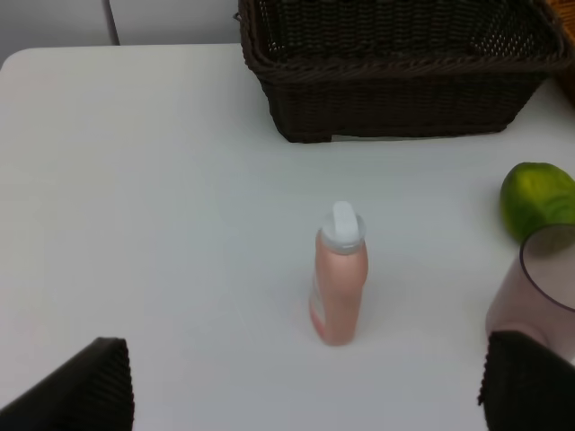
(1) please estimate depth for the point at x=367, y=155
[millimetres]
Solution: The estimated depth of the point at x=367, y=155 from the camera is 530 mm.
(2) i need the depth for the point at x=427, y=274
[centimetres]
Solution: Relative to the camera, the point at x=427, y=274 sits at a depth of 44.5 cm.
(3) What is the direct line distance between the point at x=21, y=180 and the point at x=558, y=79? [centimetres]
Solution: Taking depth into account, the point at x=21, y=180 and the point at x=558, y=79 are 55.4 cm apart.
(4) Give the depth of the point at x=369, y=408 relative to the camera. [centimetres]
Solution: The camera is separated from the point at x=369, y=408 by 37.4 cm.
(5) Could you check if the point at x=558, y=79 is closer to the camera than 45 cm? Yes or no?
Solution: No.
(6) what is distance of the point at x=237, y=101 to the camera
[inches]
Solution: Relative to the camera, the point at x=237, y=101 sits at a depth of 22.7 in.
